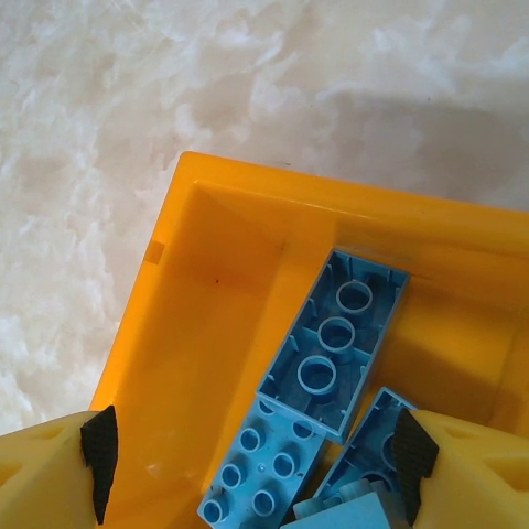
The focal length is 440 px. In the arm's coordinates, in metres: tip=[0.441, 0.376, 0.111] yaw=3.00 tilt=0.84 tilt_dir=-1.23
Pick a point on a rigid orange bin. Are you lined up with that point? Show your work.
Rigid orange bin: pixel (495, 341)
Going straight down, the gripper lands at: (332, 418)
Gap right in the image: about 0.052 m
Gap up in the image: about 0.027 m
Image right, in the arm's axes = (cos(yaw), sin(yaw)) = (cos(3.00), sin(3.00)) = (-0.990, 0.141)
Image up, in the arm's axes = (-sin(yaw), cos(yaw)) = (-0.141, -0.990)
Move = gap right * image right + gap up * image up = 0.052 * (-0.990, 0.141) + 0.027 * (-0.141, -0.990) = (-0.055, -0.019) m
Goal = tip + move = (0.441, 0.376) + (-0.055, -0.019) = (0.386, 0.357) m
Distance to move = sqrt((-0.055)^2 + (-0.019)^2) = 0.058 m
Lined up (within 0.02 m)? 0.058 >= 0.02, so no
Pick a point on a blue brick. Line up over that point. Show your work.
Blue brick: pixel (315, 380)
Going straight down, the gripper lands at: (332, 418)
Gap right in the image: about -0.007 m
Gap up in the image: about 0.012 m
Image right, in the arm's axes = (cos(yaw), sin(yaw)) = (cos(3.00), sin(3.00)) = (-0.990, 0.141)
Image up, in the arm's axes = (-sin(yaw), cos(yaw)) = (-0.141, -0.990)
Move = gap right * image right + gap up * image up = -0.007 * (-0.990, 0.141) + 0.012 * (-0.141, -0.990) = (0.005, -0.013) m
Goal = tip + move = (0.441, 0.376) + (0.005, -0.013) = (0.446, 0.363) m
Distance to move = sqrt(0.005^2 + (-0.013)^2) = 0.014 m
Lined up to begin with (within 0.02 m)? 0.014 < 0.02, so yes
